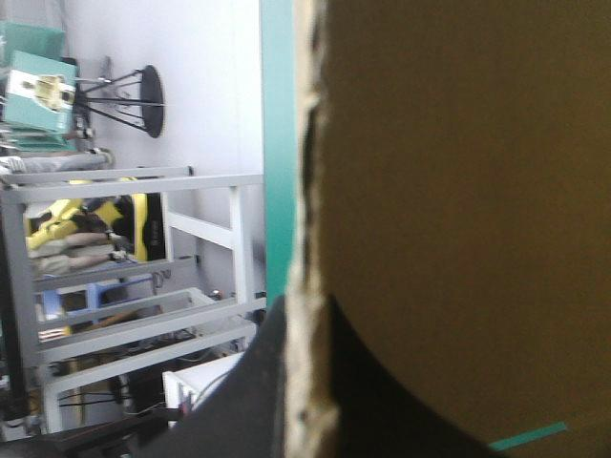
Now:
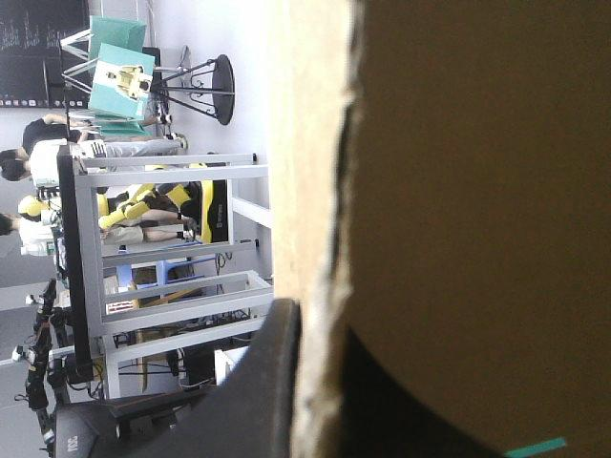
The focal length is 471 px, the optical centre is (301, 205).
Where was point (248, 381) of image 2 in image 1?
on the gripper
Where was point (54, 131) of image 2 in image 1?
out of view
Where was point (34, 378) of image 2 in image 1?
out of view
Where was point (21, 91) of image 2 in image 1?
out of view
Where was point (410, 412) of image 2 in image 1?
on the gripper
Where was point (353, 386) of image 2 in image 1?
on the gripper
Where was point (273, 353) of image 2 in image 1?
on the gripper
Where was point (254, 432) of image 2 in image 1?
on the gripper
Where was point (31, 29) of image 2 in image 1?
out of view
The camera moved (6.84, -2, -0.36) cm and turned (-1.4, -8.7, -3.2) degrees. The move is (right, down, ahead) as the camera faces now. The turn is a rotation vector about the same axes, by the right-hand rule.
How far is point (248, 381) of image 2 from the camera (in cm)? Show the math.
Same point in image 1: it moves with the camera, so can't triangulate
Depth by eye ≈ 7.8 cm
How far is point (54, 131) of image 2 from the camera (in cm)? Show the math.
Same point in image 1: out of view, so can't triangulate
Depth by eye ≈ 372.7 cm
